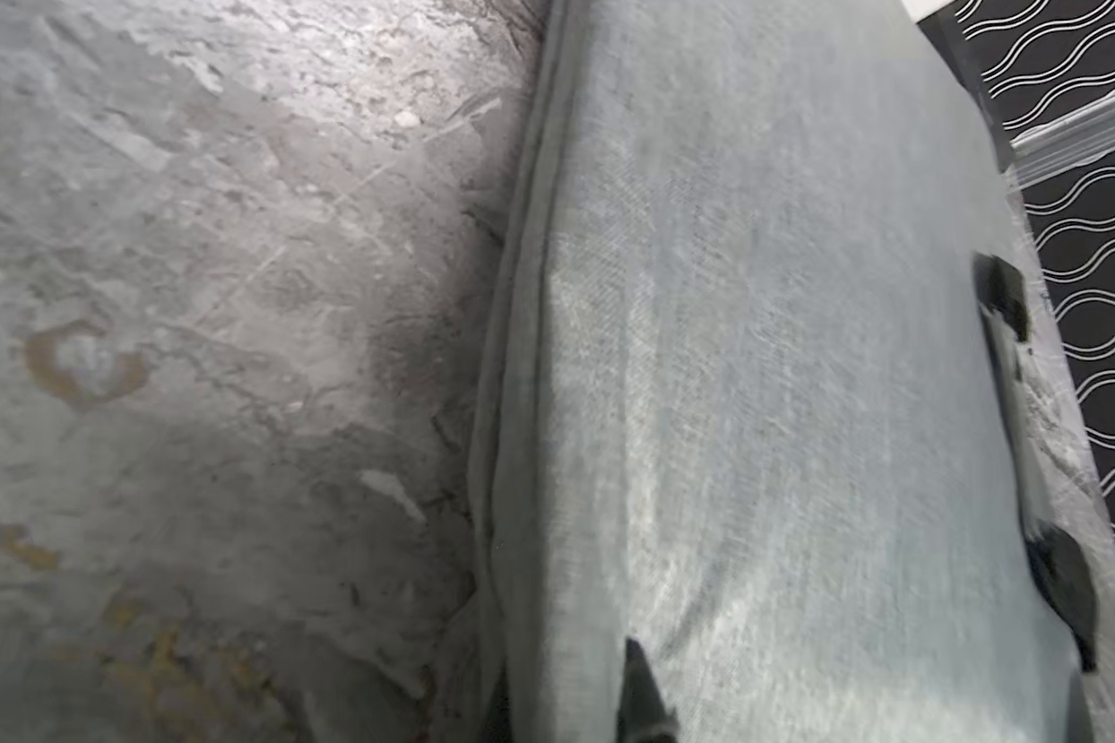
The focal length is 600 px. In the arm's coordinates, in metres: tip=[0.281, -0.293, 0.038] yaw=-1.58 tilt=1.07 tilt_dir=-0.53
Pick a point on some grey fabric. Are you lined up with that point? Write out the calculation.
Grey fabric: pixel (742, 466)
Where the gripper would land, going straight down: (491, 678)
Error right in the image ≈ 0.026 m
Error up in the image ≈ 0.035 m
Image right, in the arm's axes = (cos(yaw), sin(yaw)) = (cos(-1.58), sin(-1.58)) = (-0.009, -1.000)
Image up, in the arm's axes = (-sin(yaw), cos(yaw)) = (1.000, -0.009)
Move = error right * image right + error up * image up = 0.026 * (-0.009, -1.000) + 0.035 * (1.000, -0.009) = (0.035, -0.026) m
Target = tip + move = (0.281, -0.293) + (0.035, -0.026) = (0.316, -0.319) m
Length of the move = sqrt(0.035^2 + (-0.026)^2) = 0.044 m
Lined up (within 0.02 m)? 0.044 >= 0.02, so no
